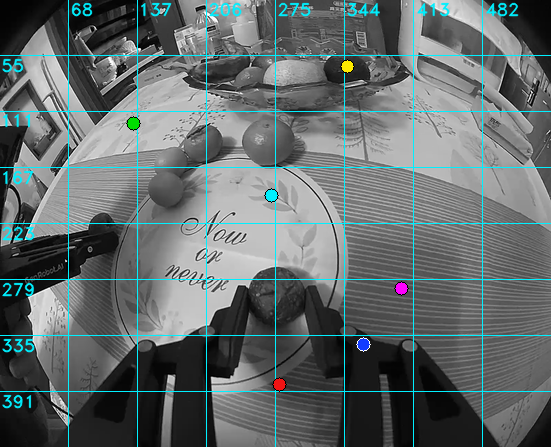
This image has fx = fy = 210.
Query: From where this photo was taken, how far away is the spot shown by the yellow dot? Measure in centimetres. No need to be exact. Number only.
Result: 17
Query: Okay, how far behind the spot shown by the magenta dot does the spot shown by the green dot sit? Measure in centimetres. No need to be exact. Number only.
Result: 17
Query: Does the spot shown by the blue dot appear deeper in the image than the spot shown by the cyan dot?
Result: no
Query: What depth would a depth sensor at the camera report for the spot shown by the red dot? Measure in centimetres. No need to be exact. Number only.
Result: 10
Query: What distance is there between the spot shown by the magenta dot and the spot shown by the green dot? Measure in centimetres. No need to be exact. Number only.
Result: 47
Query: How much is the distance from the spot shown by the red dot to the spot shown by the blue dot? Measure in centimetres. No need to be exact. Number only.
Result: 7
